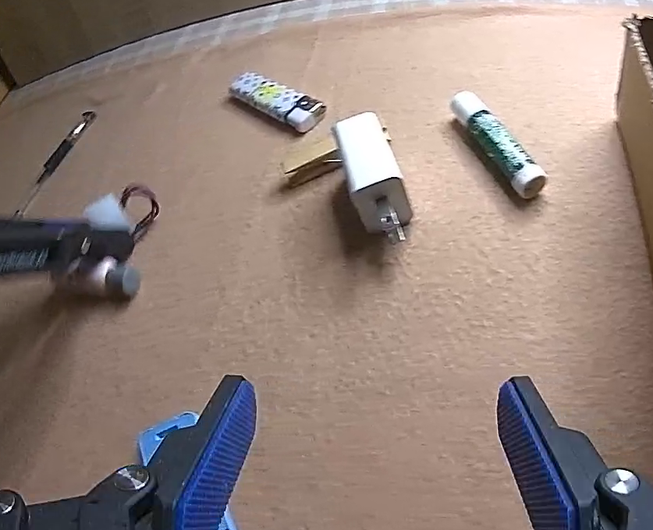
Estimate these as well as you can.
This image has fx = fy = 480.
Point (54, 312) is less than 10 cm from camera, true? No.
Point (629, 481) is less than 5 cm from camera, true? No.
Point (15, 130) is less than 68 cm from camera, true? Yes.
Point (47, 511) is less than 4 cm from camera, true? No.
